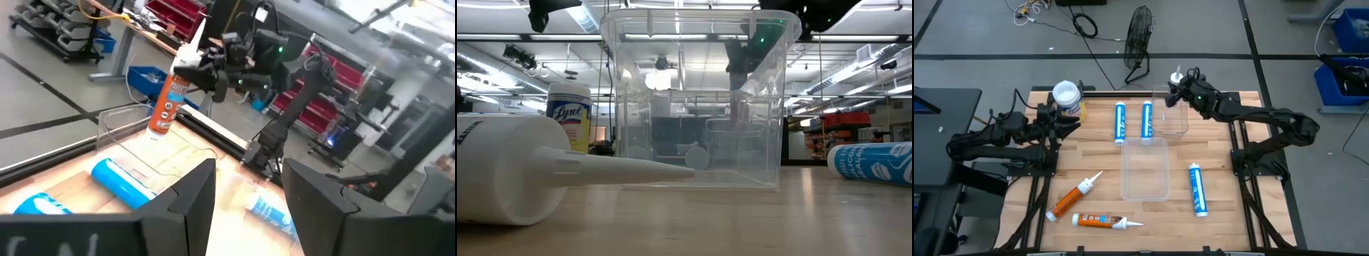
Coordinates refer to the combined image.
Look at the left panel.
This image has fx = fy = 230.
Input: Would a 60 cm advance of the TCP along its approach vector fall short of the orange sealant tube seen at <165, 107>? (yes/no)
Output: no
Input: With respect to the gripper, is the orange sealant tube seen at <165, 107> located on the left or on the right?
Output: left
